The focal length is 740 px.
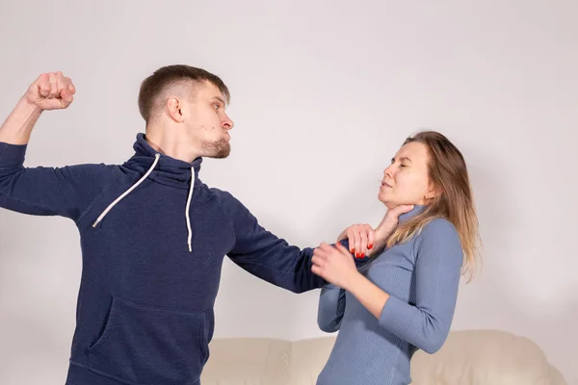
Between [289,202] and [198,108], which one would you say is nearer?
[198,108]

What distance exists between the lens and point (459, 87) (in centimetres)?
334

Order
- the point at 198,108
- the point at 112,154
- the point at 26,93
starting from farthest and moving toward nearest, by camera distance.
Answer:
1. the point at 112,154
2. the point at 198,108
3. the point at 26,93

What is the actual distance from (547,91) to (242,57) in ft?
4.54

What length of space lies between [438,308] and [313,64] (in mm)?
1797

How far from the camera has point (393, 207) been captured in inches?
83.7

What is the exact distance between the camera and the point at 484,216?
3238mm

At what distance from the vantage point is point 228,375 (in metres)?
3.01

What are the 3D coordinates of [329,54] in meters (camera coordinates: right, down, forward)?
(0.19, -0.63, 3.35)

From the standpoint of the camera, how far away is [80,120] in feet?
10.5

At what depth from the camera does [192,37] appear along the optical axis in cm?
331

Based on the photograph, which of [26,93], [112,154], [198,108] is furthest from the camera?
[112,154]

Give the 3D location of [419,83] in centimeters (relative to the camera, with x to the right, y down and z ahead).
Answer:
(59, -50, 335)

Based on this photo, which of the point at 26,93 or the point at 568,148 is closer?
the point at 26,93

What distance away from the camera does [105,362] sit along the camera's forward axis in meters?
1.84

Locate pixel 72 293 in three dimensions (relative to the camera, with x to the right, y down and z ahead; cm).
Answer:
(-94, 44, 319)

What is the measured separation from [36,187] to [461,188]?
1.13m

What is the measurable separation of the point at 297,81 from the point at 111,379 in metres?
1.84

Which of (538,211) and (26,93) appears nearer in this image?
(26,93)

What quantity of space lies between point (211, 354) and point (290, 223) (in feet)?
2.14

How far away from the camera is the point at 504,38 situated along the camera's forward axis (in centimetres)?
335

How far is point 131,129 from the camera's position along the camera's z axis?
3219mm

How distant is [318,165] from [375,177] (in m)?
0.26
